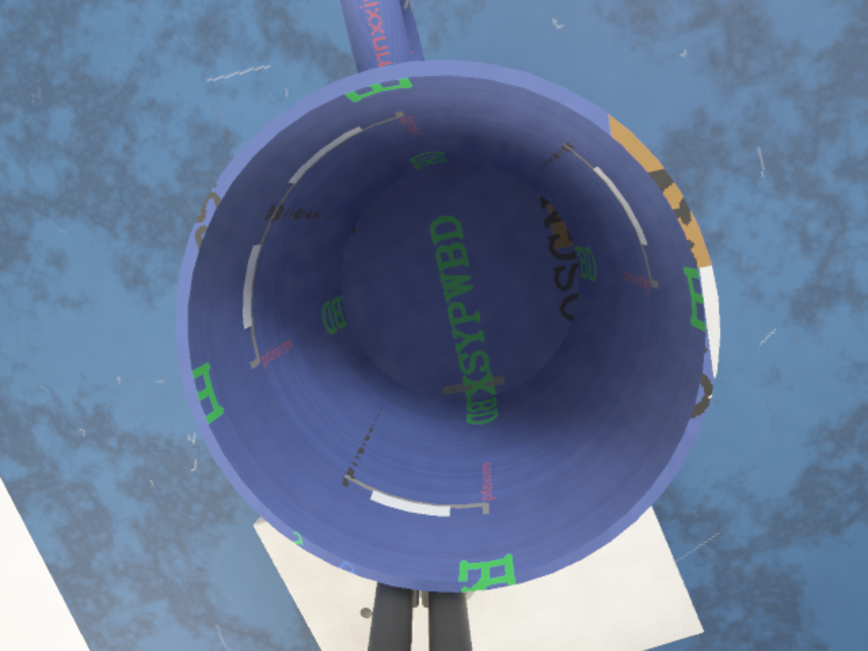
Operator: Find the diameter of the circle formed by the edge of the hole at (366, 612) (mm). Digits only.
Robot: 4
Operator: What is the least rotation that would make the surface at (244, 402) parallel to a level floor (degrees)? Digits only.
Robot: 89
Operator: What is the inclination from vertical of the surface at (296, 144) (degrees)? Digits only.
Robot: 0
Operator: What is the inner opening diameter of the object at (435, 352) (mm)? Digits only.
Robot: 83
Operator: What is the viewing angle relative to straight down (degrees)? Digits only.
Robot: 12
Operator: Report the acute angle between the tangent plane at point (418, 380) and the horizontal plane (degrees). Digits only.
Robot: 0
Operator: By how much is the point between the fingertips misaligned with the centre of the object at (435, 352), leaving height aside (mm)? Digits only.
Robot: 56
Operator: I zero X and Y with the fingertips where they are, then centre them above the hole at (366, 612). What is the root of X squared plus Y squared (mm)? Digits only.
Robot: 66
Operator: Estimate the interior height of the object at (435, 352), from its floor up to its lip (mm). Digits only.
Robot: 85
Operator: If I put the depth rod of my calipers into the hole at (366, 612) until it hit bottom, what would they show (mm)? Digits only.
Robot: 3
